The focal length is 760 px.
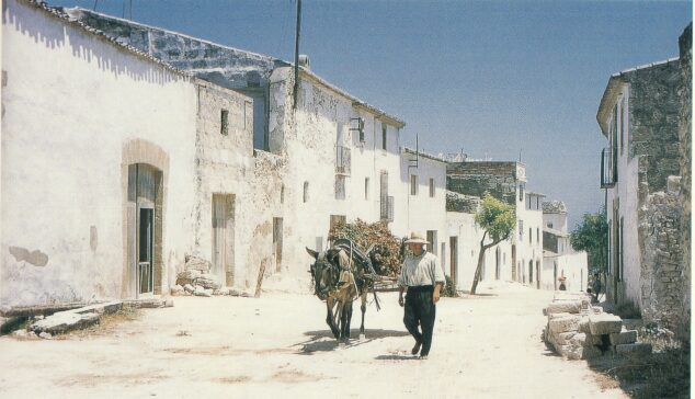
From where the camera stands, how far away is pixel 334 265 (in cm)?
1014

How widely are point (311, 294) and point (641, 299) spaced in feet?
37.4

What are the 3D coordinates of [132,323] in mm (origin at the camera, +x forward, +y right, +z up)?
(11844, -3347, -1933)

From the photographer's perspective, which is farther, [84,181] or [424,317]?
[84,181]

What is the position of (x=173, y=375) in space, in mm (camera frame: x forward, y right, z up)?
(8125, -1852, -1876)

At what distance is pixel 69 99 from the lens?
1210 cm

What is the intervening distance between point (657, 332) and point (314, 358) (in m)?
5.53

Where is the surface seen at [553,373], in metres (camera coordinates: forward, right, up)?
(8.16, 2.20, -1.86)

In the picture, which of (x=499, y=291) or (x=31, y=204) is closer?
(x=31, y=204)

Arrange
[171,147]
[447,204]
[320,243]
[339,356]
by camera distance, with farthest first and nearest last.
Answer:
[447,204], [320,243], [171,147], [339,356]

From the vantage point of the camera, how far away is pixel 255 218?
820 inches

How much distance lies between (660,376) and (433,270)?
2.97m

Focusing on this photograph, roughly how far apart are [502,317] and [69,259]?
8087 mm

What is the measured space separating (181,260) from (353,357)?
8440mm

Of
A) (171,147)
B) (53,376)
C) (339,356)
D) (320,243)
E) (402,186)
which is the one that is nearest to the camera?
(53,376)

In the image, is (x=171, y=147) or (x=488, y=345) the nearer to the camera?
(x=488, y=345)

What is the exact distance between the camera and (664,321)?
1167 centimetres

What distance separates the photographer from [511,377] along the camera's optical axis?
8023 millimetres

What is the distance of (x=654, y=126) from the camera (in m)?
15.5

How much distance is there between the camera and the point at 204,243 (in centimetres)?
1800

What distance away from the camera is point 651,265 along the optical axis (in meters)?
11.9

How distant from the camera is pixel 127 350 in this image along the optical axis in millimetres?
9734

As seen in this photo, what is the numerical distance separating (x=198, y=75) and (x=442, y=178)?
1898cm
